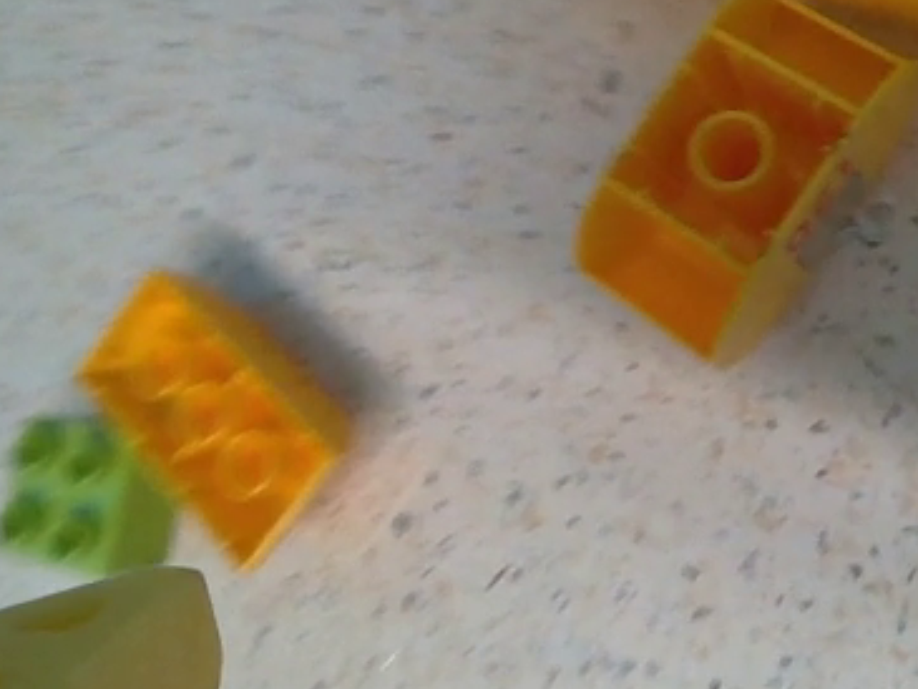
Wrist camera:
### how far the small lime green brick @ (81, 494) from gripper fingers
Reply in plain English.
The gap between the jaw tips and the small lime green brick @ (81, 494) is about 7 inches.

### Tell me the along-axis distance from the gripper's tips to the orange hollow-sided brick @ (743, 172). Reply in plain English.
Only counting the approach direction, the orange hollow-sided brick @ (743, 172) is forward of the fingertip plane by 3 inches.

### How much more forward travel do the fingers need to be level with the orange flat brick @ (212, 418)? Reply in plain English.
Depth-wise, along the approach, the orange flat brick @ (212, 418) lies in front of the fingers by 4 inches.

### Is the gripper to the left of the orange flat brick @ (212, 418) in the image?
Nope.

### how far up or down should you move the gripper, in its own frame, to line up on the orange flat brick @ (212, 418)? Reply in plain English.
The gripper's vertical error to the orange flat brick @ (212, 418), expressed in its own frame, is 2 inches down.

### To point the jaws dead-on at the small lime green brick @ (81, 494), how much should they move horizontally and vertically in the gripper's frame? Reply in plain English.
The sideways and vertical offset from the gripper's axis to the small lime green brick @ (81, 494) is 5 inches to the left and 3 inches down.

